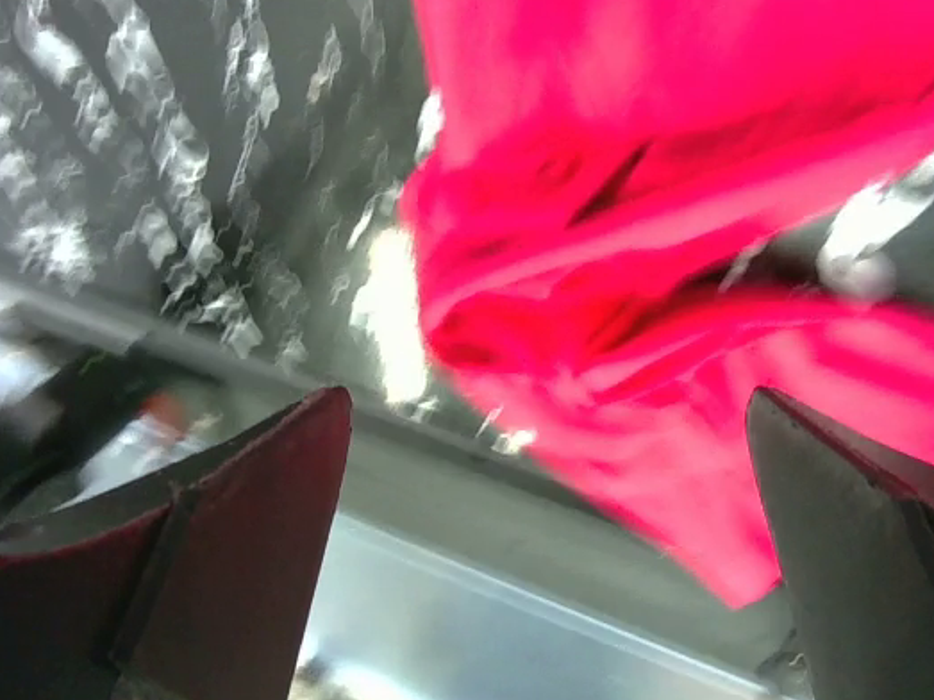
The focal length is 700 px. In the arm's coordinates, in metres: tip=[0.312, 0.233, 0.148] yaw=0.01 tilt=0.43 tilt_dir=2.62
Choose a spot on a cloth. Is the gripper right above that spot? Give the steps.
Cloth: at (679, 61)
Spot straight below the gripper: (668, 181)
Offset right in the image ≈ -0.002 m
Offset up in the image ≈ 0.035 m
Image right, in the arm's axes = (cos(yaw), sin(yaw)) = (cos(0.01), sin(0.01)) = (1.000, 0.010)
Image up, in the arm's axes = (-sin(yaw), cos(yaw)) = (-0.010, 1.000)
Move = offset right · image right + offset up · image up = -0.002 · (1.000, 0.010) + 0.035 · (-0.010, 1.000) = (-0.002, 0.035) m
Target = tip + move = (0.312, 0.233) + (-0.002, 0.035) = (0.310, 0.268) m
Length of the move = √((-0.002)² + 0.035²) = 0.035 m
Lined up (within 0.02 m)? 0.035 ≥ 0.02, so no
